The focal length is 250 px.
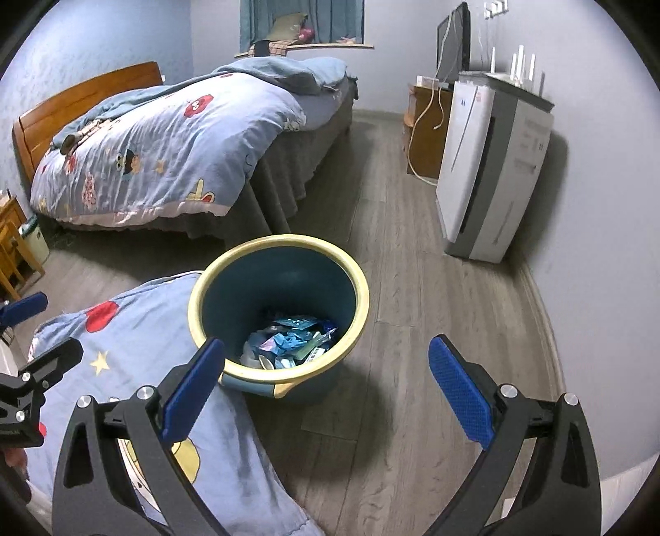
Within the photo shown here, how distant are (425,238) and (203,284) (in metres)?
0.761

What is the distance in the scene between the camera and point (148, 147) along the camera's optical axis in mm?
488

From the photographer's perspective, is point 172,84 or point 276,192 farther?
point 172,84

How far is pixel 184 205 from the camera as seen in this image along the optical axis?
1.358ft

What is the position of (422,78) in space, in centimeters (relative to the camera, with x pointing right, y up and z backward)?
(46.3, 92.4, -89.9)

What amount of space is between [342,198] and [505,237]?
677 mm

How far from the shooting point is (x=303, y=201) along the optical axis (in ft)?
3.432

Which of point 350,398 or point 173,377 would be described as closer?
point 173,377

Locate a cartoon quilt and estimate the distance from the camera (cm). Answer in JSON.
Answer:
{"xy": [164, 149], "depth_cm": 46.3}

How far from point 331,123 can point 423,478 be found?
135.1cm

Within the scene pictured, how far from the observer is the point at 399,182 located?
1.183m

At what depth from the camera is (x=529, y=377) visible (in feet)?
1.526

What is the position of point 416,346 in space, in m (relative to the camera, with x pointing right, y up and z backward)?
(0.218, -0.185, -0.569)

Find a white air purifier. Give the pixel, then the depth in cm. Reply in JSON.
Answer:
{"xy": [490, 173], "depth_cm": 56.8}

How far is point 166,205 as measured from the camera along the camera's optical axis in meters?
0.462

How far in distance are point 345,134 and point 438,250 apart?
58.20 inches

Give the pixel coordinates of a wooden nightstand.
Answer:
(12, 251)

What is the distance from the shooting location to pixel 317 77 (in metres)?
0.687

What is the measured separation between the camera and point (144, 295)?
0.370m

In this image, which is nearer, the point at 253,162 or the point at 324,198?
the point at 253,162
